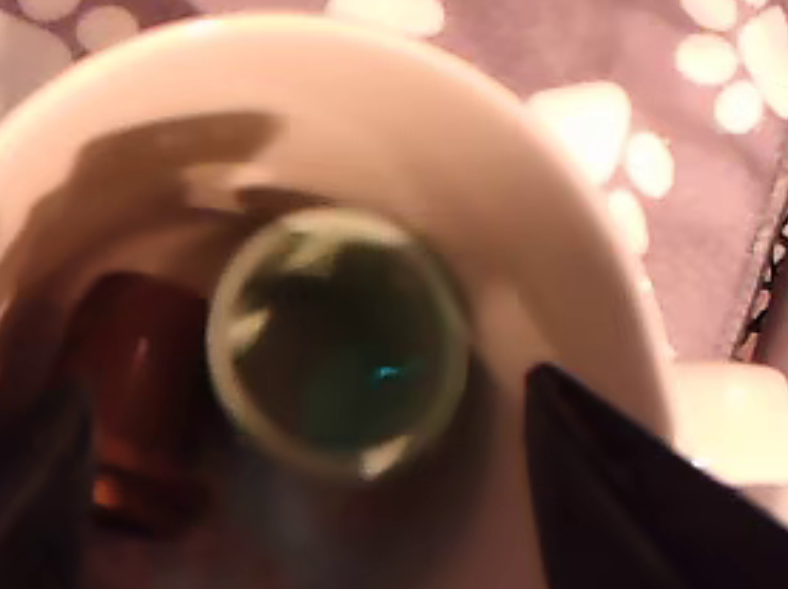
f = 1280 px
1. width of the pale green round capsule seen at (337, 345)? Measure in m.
Approximately 0.038 m.
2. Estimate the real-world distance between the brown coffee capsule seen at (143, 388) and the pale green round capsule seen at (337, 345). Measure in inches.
Approximately 1.2 in.
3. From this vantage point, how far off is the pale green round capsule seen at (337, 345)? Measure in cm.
Approximately 18.8 cm.
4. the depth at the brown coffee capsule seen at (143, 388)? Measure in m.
Approximately 0.172 m.
